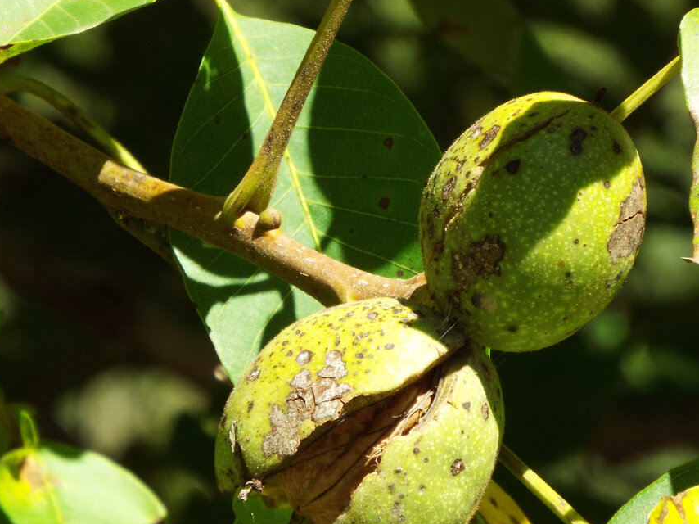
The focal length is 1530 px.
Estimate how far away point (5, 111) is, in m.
0.283
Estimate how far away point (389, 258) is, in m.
0.287
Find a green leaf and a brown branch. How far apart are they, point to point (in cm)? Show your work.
Green leaf: pixel (315, 182), depth: about 29.2 cm
Brown branch: pixel (184, 207), depth: about 26.6 cm
Difference in the image plane: about 2.2 cm
Depth difference = 29.2 - 26.6 = 2.6 cm
Distance = sqrt(difference in the image plane^2 + depth difference^2) = sqrt(2.2^2 + 2.6^2) = 3.4 cm
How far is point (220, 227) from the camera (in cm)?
26.2
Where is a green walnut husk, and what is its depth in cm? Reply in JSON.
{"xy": [362, 443], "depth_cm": 24.2}
